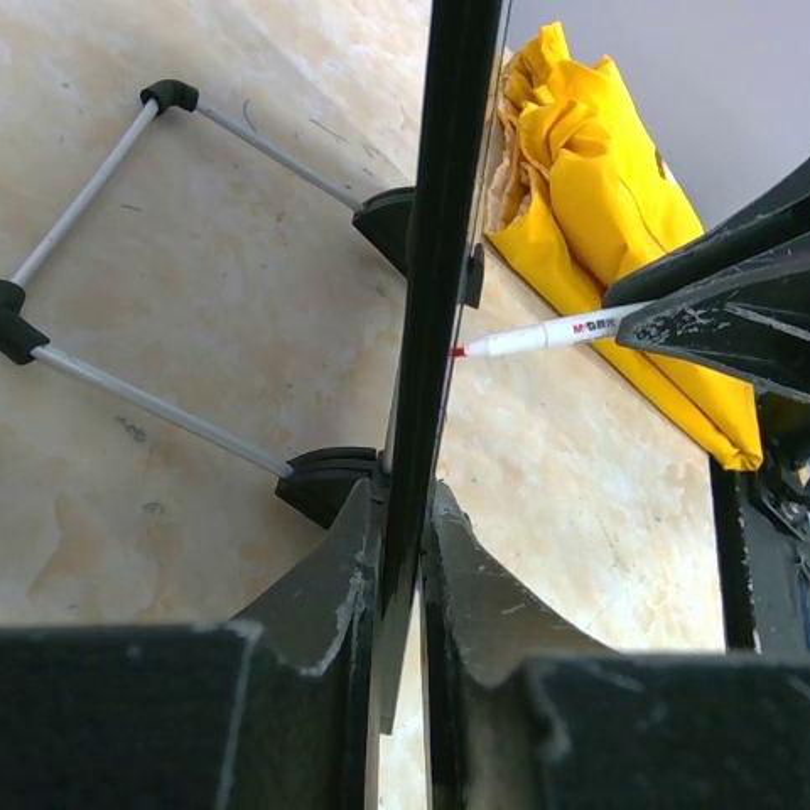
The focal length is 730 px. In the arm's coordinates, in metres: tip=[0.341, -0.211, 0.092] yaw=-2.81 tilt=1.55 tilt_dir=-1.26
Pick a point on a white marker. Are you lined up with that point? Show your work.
White marker: at (571, 329)
Spot straight below the gripper: (223, 629)
Error right in the picture ≈ 0.081 m
Error up in the picture ≈ 0.102 m
Picture right, in the arm's axes = (cos(yaw), sin(yaw)) = (cos(-2.81), sin(-2.81)) = (-0.946, -0.326)
Picture up, in the arm's axes = (-sin(yaw), cos(yaw)) = (0.326, -0.946)
Move = error right × picture right + error up × picture up = 0.081 × (-0.946, -0.326) + 0.102 × (0.326, -0.946) = (-0.043, -0.123) m
New position = tip + move = (0.341, -0.211) + (-0.043, -0.123) = (0.298, -0.334) m
Distance to move = √((-0.043)² + (-0.123)²) = 0.130 m
Lined up (within 0.02 m)? 0.130 ≥ 0.02, so no
